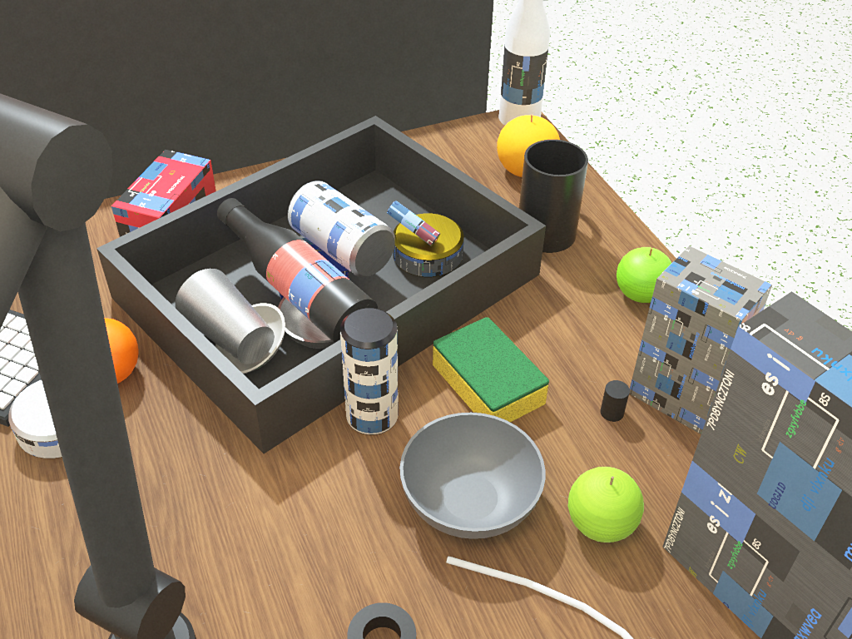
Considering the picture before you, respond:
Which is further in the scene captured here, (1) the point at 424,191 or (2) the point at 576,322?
(1) the point at 424,191

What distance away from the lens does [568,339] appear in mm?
1067

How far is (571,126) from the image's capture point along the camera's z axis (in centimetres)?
273.3

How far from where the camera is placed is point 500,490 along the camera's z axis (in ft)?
3.009

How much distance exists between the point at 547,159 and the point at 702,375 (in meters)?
0.361

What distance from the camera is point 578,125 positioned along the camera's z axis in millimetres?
2739

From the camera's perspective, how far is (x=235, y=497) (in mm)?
913

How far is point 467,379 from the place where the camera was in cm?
97.3

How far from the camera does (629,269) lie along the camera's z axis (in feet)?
3.540

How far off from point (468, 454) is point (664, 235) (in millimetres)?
1593

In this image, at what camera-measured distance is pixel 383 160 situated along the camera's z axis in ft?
4.121

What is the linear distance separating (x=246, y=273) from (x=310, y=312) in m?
0.176

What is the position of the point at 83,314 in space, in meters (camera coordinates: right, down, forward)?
(-0.188, -0.003, 0.527)

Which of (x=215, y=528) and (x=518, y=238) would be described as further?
(x=518, y=238)

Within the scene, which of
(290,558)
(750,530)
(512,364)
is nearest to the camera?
(750,530)

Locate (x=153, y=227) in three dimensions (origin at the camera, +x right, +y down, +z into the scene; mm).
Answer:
(-306, -103, 1079)

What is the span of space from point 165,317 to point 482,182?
0.482m
